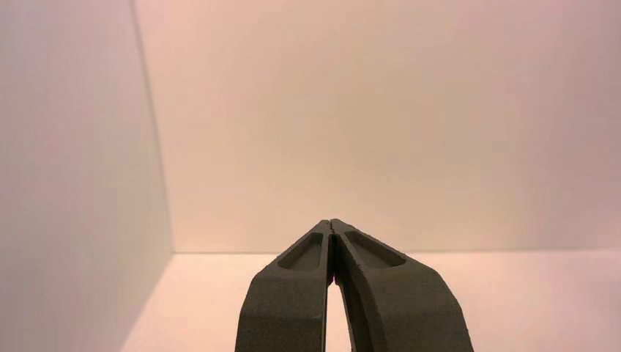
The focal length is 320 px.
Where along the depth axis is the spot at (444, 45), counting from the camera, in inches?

The distance from the camera to the spot at (444, 45) is 17.6in.

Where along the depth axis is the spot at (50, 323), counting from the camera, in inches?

The distance from the camera to the spot at (50, 323) is 13.3in.

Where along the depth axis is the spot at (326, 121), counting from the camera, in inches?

The distance from the camera to the spot at (326, 121) is 19.2in.

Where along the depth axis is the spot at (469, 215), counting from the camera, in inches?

The distance from the camera to the spot at (469, 215) is 22.0in.

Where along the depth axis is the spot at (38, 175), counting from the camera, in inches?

The distance from the camera to the spot at (38, 175) is 12.4in.

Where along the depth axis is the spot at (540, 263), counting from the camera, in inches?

The distance from the camera to the spot at (540, 263) is 21.8in.

